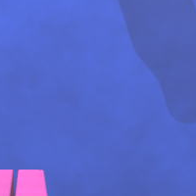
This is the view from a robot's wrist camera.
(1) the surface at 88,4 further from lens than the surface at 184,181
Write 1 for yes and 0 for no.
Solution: 0
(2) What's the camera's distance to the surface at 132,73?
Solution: 496 mm.
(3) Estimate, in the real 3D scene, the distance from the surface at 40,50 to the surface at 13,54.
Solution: 25 mm.
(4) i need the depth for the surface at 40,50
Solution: 477 mm.
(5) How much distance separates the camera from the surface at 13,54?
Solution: 477 mm.
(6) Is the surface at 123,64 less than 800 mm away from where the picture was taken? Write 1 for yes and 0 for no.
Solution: 1
